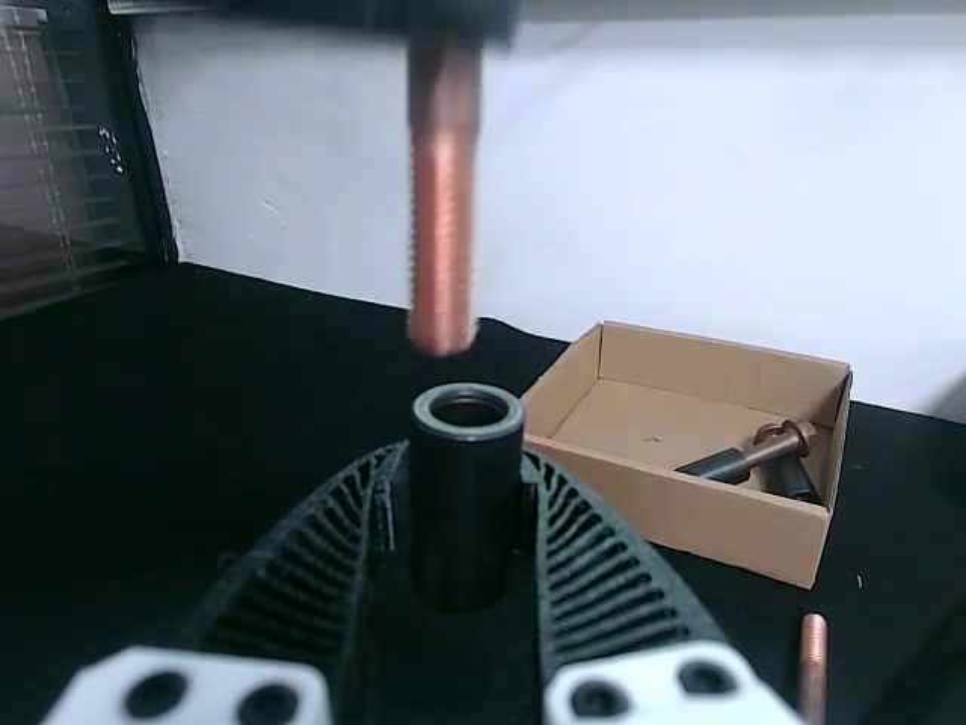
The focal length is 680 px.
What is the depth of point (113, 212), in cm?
69.8
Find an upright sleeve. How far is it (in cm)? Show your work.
Location: (467, 514)
Endpoints: (466, 384), (466, 610)
Span in pixels = 610 - 384 = 226 px
Physical span: about 4.1 cm
Depth = focal length * physical span / span in pixels = 680 * 4.1 / 226 = 12.3 cm
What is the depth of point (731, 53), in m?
0.413
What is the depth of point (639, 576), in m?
0.093
